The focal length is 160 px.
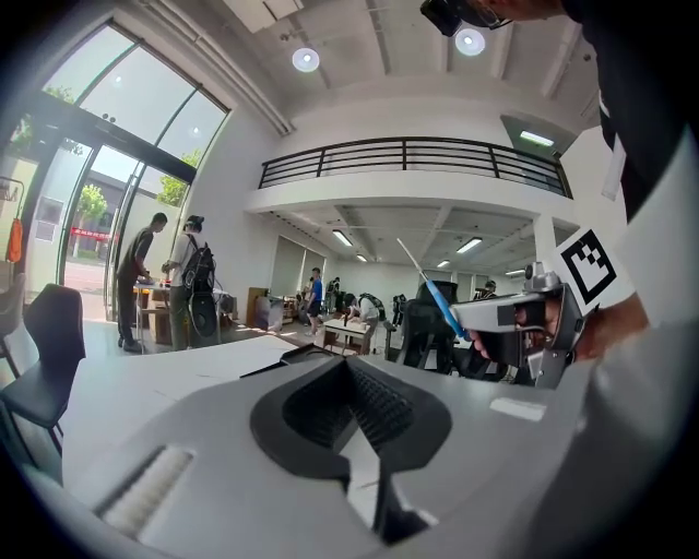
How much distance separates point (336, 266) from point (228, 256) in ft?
11.721

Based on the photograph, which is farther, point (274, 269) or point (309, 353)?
point (274, 269)

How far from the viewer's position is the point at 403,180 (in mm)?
2142

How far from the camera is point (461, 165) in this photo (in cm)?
202.9

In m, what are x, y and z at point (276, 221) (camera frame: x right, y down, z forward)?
(-1.853, -1.502, 4.083)

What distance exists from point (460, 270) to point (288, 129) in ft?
21.391

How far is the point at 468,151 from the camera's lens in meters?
1.988

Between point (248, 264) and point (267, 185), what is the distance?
189.0 cm

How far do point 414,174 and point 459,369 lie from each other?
2.514m

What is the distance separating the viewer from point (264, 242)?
383.8 centimetres

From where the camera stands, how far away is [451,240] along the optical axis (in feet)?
12.651

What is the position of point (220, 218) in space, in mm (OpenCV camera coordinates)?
(-2442, -1132, 2638)

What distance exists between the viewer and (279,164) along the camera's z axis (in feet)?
10.522

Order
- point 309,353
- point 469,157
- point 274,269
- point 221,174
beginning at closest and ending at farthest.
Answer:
point 309,353 → point 469,157 → point 221,174 → point 274,269

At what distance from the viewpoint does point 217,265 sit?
274.8 cm

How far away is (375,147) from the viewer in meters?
2.505

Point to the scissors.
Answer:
(435, 293)

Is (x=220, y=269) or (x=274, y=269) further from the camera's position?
(x=274, y=269)
